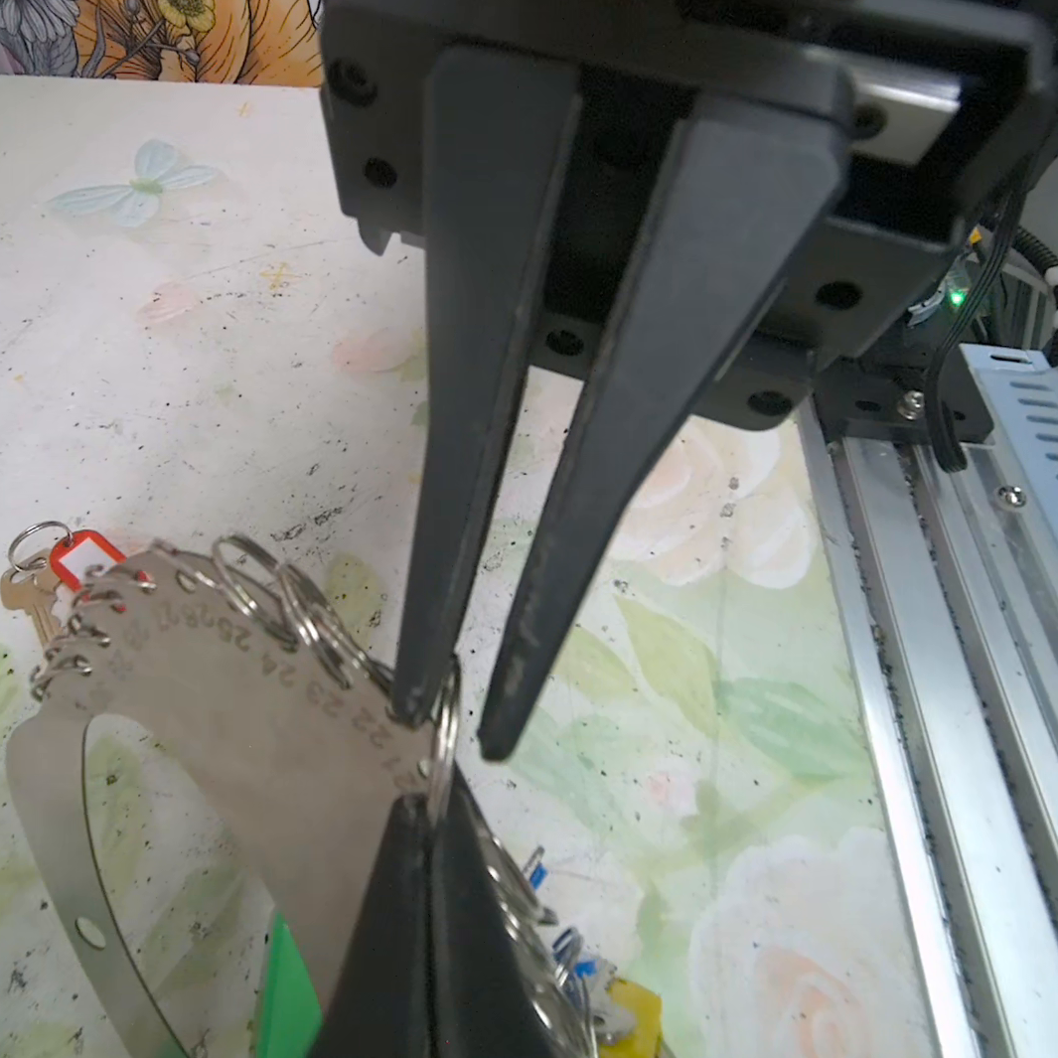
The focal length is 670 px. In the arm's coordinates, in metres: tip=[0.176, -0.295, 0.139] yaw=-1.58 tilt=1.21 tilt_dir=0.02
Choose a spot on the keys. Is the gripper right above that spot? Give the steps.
Keys: pixel (65, 566)
Spot straight below the gripper: (457, 979)
Error right in the picture ≈ -0.157 m
Error up in the picture ≈ 0.131 m
Picture right, in the arm's axes = (cos(yaw), sin(yaw)) = (cos(-1.58), sin(-1.58)) = (-0.009, -1.000)
Picture up, in the arm's axes = (-sin(yaw), cos(yaw)) = (1.000, -0.009)
Move = error right × picture right + error up × picture up = -0.157 × (-0.009, -1.000) + 0.131 × (1.000, -0.009) = (0.132, 0.156) m
Goal = tip + move = (0.176, -0.295) + (0.132, 0.156) = (0.308, -0.139) m
Distance to move = √(0.132² + 0.156²) = 0.204 m
Lined up (within 0.02 m)? 0.204 ≥ 0.02, so no
